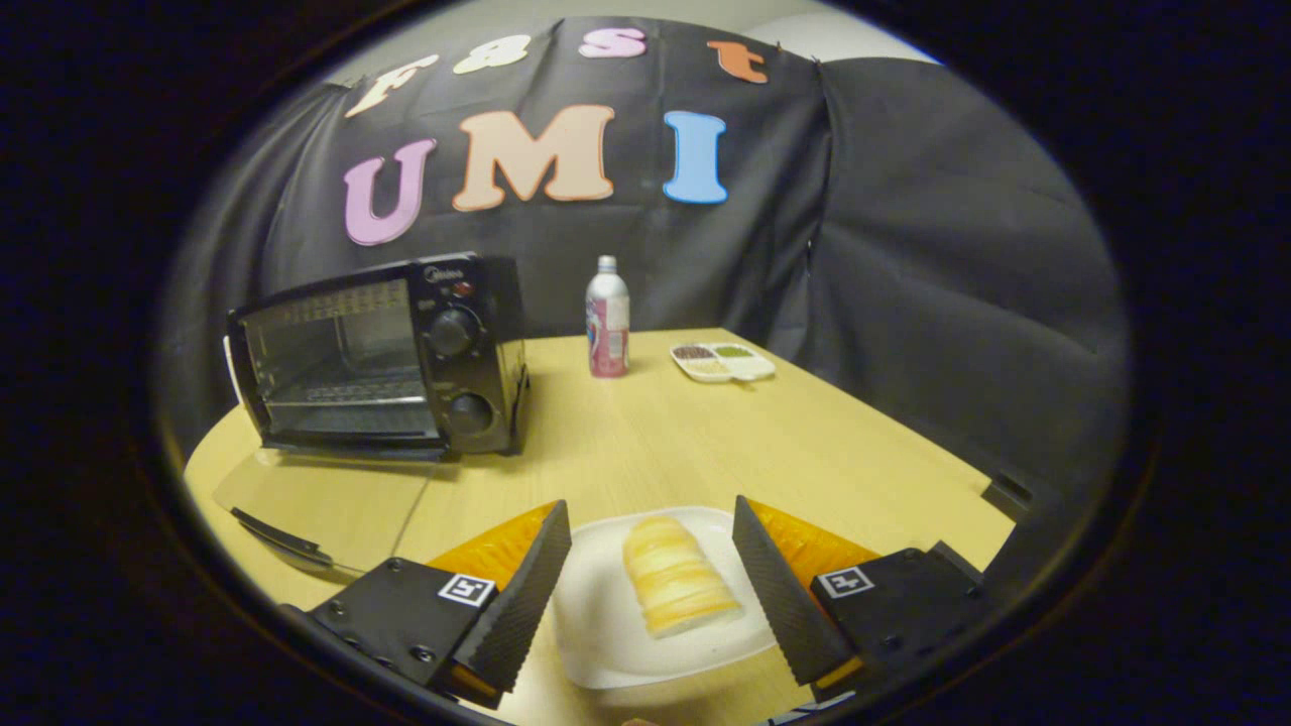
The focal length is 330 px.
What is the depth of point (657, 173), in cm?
62.3
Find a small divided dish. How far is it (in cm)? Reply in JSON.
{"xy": [714, 361], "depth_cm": 53.3}
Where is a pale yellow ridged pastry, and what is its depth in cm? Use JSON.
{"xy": [683, 593], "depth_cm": 13.1}
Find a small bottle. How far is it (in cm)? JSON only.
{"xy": [607, 288], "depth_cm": 45.6}
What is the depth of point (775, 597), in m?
0.076
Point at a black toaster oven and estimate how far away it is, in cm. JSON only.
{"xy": [378, 371], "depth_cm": 36.5}
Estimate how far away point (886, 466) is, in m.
0.267
